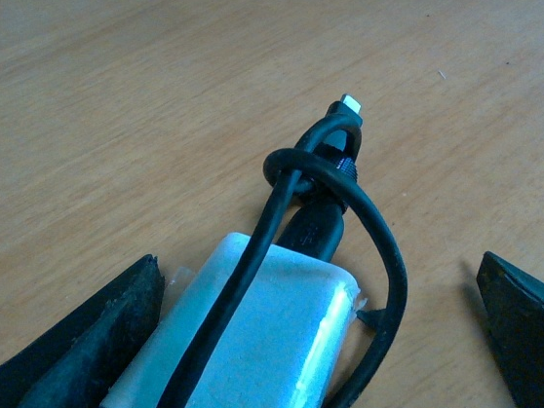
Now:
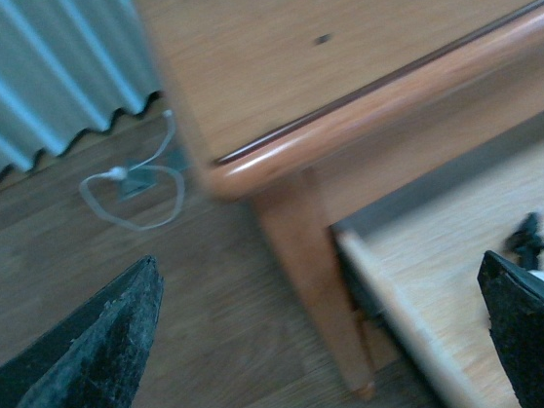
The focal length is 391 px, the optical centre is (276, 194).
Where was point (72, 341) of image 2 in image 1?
on the gripper
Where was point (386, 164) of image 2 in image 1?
out of view
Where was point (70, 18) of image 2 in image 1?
out of view
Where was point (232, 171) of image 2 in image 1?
out of view
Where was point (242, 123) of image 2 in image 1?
out of view
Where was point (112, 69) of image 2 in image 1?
out of view
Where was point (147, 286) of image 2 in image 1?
on the gripper
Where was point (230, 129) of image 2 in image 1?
out of view
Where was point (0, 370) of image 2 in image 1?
on the gripper
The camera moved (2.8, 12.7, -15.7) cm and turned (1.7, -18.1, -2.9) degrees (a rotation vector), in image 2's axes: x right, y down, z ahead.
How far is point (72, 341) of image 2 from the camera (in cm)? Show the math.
Match in image 1: it moves with the camera, so can't triangulate
Depth ≈ 6.9 cm
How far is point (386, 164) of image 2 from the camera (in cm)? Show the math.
Match in image 1: out of view, so can't triangulate
Depth ≈ 25.8 cm
